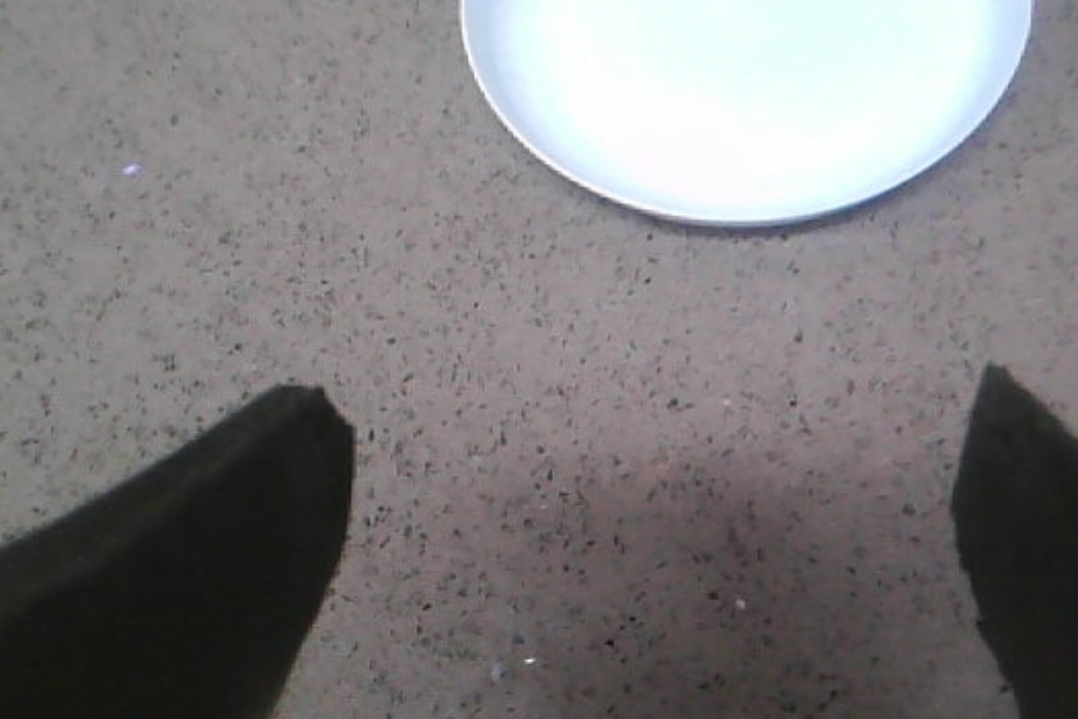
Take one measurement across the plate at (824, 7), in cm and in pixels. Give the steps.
Real size ≈ 18.1 cm
Opposite edges: (460, 7), (1031, 7)
Size in the image = 1031 − 460 = 571 px
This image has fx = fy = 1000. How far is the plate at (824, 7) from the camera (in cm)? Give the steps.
Distance from the camera = focal length × real size ÷ size in the image = 1000 × 18.1 ÷ 571 = 31.7 cm
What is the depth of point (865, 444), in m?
0.27
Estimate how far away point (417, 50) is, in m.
0.35
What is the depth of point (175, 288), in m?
0.31
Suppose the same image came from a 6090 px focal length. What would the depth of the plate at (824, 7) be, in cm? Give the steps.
Distance from the camera = focal length × real size ÷ size in the image = 6090 × 18.1 ÷ 571 = 193.0 cm
